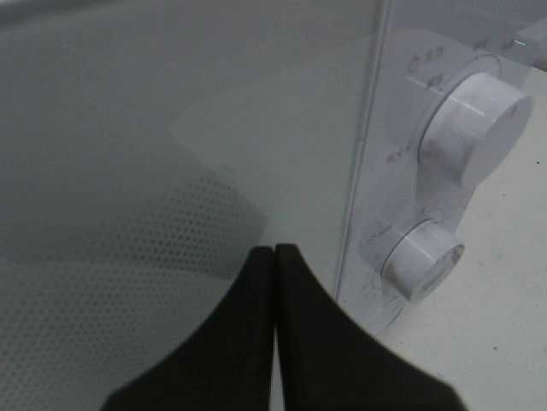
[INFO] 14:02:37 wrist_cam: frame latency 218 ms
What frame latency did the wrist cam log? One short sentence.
The logged frame latency was 218 ms.

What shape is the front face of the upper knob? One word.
Round

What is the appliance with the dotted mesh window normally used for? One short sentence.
It's normally used for heating food.

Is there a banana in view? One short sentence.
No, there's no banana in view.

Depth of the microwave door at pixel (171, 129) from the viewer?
8.4 centimetres

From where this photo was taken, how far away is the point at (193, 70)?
8.0 centimetres

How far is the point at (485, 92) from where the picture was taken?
13.5 centimetres

